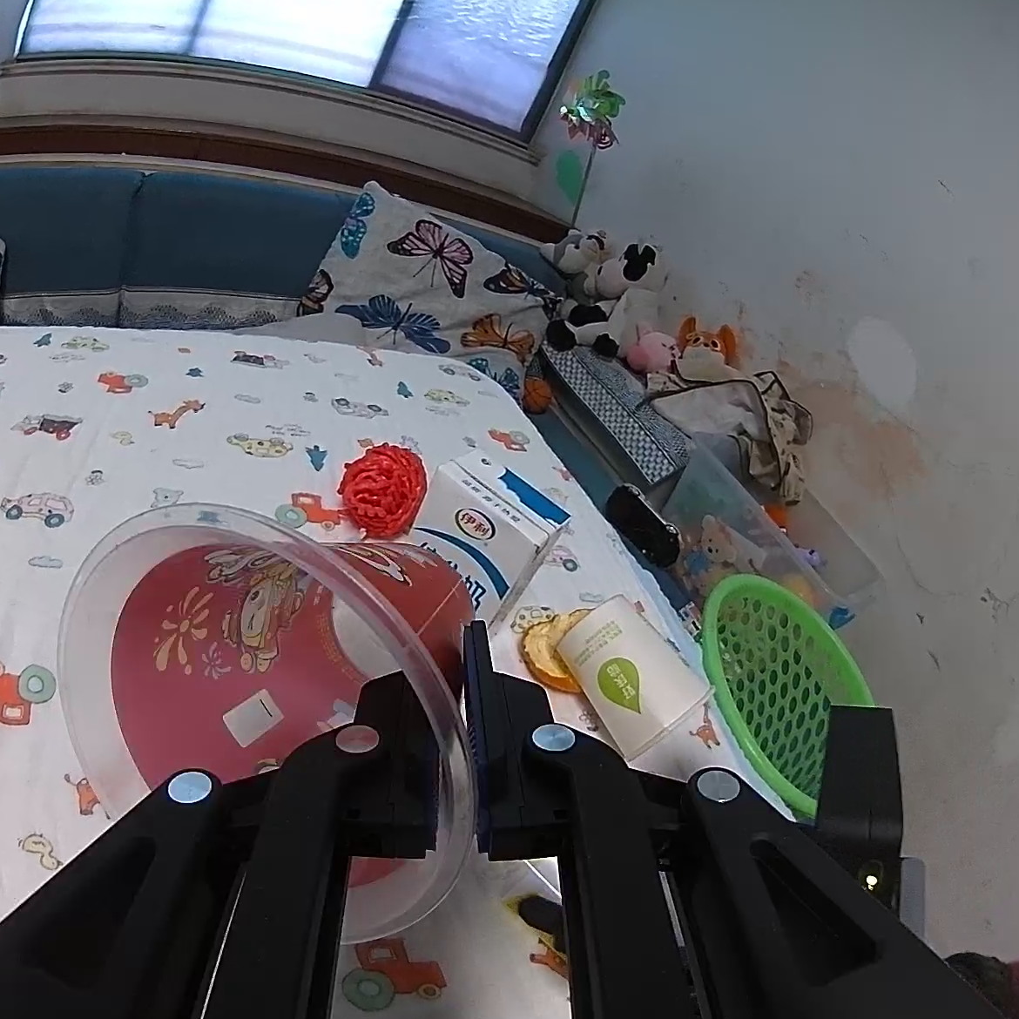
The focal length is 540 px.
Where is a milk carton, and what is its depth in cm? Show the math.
Pixel: (487, 519)
Endpoints: (427, 493), (533, 572)
Apparent size = sqrt((533 - 427)**2 + (572 - 493)**2) = 132 px
Real size ~ 6.5 cm
Distance = focal length * real size / apparent size = 540 * 6.5 / 132 = 26.6 cm
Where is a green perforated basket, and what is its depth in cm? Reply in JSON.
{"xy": [777, 664], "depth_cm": 51.0}
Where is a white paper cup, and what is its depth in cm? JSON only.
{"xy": [637, 680], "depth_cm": 26.4}
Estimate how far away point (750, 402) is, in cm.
100.2
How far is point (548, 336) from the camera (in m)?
1.362
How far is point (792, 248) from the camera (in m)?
0.955
